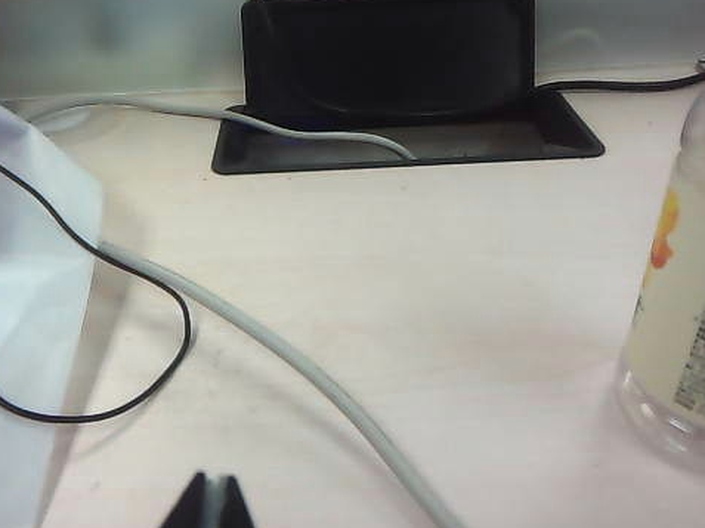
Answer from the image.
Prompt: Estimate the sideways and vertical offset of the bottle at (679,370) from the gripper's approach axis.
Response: right: 5.7 inches; down: 3.1 inches

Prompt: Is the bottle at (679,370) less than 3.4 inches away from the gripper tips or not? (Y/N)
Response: N

